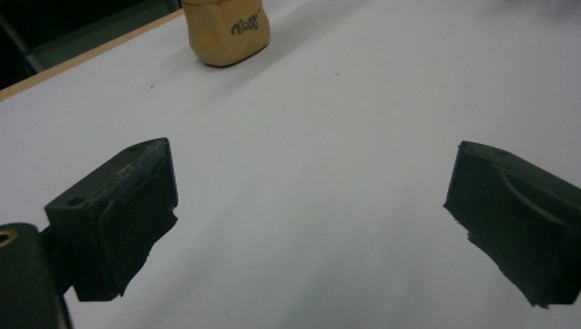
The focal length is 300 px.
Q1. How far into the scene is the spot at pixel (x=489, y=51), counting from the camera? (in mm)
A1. 255

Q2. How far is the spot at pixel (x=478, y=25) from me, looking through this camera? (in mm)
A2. 291

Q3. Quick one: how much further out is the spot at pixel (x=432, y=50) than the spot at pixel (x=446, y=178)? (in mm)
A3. 102

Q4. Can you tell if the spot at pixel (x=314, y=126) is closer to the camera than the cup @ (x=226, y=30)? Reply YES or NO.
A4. YES

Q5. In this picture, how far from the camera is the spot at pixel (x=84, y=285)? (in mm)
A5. 67

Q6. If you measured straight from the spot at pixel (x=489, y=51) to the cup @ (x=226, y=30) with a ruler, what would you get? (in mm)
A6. 233

